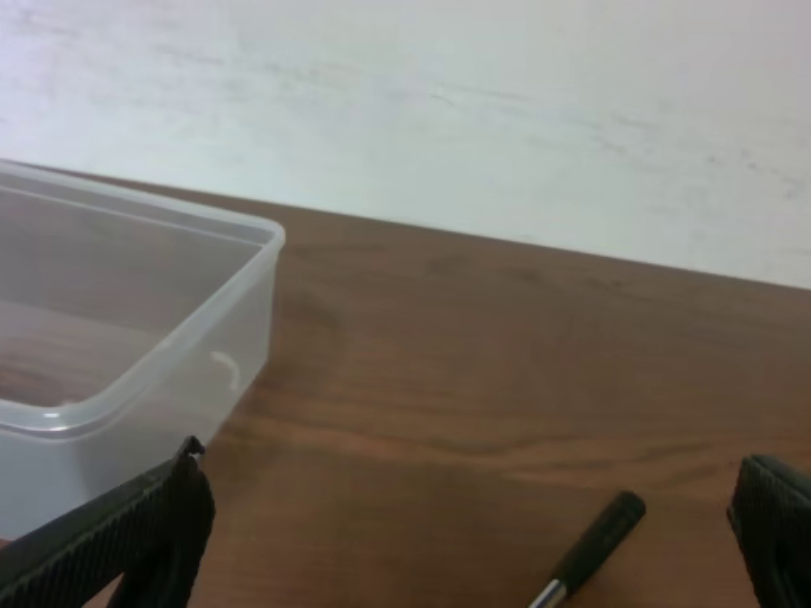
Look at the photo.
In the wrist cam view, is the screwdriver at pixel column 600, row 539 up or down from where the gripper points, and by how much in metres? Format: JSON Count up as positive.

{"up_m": -0.170}

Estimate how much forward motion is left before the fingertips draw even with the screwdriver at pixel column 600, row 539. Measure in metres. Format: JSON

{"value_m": 0.145}

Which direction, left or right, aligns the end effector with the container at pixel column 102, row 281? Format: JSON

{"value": "left"}

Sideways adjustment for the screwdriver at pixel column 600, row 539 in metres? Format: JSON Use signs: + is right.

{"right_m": 0.072}

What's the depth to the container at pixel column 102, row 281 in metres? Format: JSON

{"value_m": 0.377}

